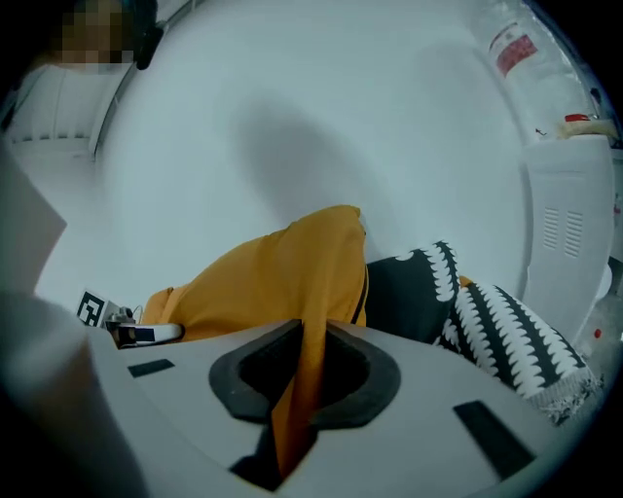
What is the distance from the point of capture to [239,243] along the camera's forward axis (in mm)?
419

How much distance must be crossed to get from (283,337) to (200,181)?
1.732ft

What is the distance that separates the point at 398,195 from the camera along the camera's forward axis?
0.983 ft

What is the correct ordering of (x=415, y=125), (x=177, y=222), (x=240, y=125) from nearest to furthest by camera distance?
(x=415, y=125) < (x=240, y=125) < (x=177, y=222)

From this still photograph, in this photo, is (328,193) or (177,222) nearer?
(328,193)

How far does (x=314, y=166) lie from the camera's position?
322 mm

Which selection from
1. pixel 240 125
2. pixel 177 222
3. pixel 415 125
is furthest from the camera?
pixel 177 222

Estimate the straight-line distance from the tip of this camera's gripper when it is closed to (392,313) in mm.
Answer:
282

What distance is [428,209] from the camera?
0.291 m

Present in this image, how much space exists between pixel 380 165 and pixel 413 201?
0.373 feet

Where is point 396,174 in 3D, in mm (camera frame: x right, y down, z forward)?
(199, -161, 288)

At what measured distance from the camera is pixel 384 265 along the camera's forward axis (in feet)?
1.055

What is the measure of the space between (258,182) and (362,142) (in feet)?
0.894

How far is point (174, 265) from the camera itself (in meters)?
0.519

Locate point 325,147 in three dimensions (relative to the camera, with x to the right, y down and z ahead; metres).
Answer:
(0.038, -0.227, 0.304)

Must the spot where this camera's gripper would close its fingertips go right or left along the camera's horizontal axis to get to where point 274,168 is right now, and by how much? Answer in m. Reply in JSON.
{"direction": "left", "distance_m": 0.078}

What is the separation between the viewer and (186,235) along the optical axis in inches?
18.04

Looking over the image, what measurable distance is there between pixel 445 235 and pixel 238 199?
21.94 inches

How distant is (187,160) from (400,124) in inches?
25.33

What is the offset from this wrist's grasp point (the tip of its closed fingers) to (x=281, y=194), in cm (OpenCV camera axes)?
(-6.1, -18.1, 24.8)

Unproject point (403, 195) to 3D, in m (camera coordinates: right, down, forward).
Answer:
(0.218, -0.114, 0.298)

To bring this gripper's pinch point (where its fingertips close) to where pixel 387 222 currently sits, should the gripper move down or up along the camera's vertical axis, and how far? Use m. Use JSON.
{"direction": "up", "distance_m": 0.107}

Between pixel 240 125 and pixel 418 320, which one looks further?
pixel 240 125

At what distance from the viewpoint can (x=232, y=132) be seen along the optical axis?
33.0cm

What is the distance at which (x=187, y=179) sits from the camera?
1.308 ft

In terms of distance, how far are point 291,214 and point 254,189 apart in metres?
0.123
